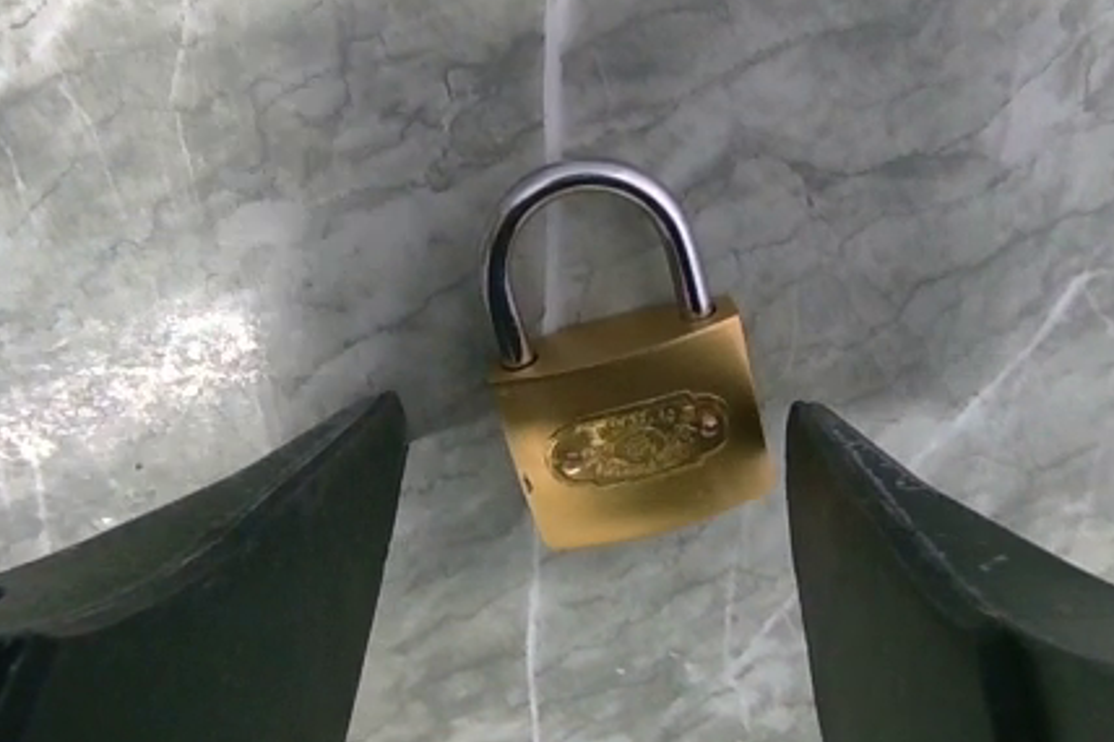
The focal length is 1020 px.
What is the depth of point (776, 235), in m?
0.150
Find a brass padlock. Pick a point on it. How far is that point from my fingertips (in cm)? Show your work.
Where the fingertips would meet: at (591, 419), depth ≈ 14.9 cm
Brass padlock: at (631, 420), depth ≈ 14.5 cm
Ahead = object depth − fingertip depth = 14.5 − 14.9 = -0.4 cm
Right of the fingertips ≈ 0.6 cm
Down from the fingertips ≈ 0.0 cm
Total distance = √(ahead² + right² + down²) = √((-0.4)² + 0.6² + 0.0²) = 0.7 cm
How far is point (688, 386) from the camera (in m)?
0.144
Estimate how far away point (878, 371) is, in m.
0.162
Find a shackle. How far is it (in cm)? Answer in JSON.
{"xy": [558, 180], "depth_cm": 14.0}
